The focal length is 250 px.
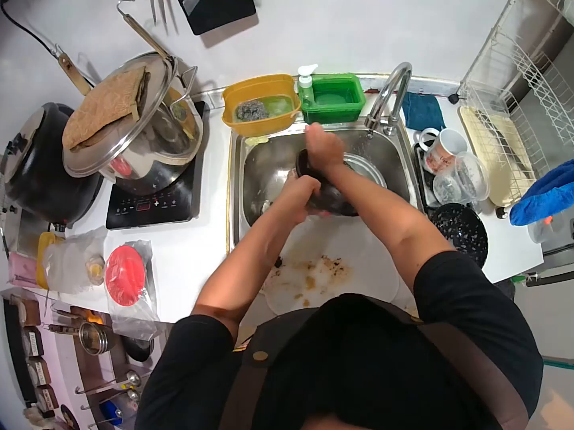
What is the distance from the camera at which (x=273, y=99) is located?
60.9 cm

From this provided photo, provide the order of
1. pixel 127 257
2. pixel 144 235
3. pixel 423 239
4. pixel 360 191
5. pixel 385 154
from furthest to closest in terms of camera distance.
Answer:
pixel 385 154 > pixel 144 235 > pixel 127 257 > pixel 360 191 > pixel 423 239

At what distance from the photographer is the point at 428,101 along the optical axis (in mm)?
572

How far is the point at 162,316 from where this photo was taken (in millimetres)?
492

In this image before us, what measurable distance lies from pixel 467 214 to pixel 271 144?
0.532m

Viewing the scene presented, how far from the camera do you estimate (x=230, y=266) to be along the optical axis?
1.170 feet

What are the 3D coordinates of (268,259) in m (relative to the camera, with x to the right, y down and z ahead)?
(-0.029, 0.070, 0.378)

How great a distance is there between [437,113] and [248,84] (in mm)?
543

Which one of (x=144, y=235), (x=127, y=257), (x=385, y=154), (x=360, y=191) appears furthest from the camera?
(x=385, y=154)

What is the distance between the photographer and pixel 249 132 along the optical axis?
61.3 centimetres

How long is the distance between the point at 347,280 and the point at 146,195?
50.9cm

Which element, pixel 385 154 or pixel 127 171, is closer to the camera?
pixel 127 171

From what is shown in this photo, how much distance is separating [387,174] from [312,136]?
0.278 metres

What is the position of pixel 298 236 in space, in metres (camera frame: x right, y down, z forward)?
(0.024, 0.045, 0.514)

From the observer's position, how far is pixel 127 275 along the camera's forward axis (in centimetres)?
49.0

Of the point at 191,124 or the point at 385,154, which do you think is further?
the point at 385,154

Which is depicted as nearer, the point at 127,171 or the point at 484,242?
the point at 484,242

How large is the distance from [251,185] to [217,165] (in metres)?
0.121

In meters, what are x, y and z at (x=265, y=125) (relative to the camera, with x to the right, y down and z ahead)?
(-0.058, -0.229, 0.600)

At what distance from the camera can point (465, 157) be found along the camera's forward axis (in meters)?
0.448

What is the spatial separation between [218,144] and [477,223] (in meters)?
0.673

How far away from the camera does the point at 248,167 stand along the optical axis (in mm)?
629

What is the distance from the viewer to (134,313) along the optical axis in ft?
1.572
